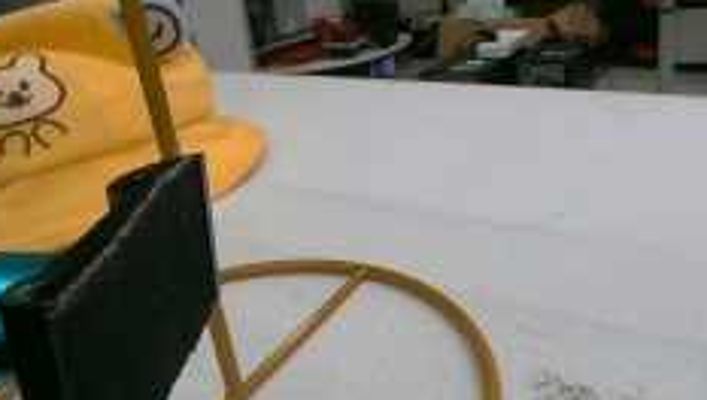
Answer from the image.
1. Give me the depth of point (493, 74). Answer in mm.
It's about 1706 mm away.
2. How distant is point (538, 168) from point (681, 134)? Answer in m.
Close to 0.089 m.
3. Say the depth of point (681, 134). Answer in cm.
About 34.9 cm from the camera.
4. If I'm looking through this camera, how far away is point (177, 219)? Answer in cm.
Close to 9.7 cm.
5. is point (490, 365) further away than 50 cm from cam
No
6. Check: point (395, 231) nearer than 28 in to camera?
Yes
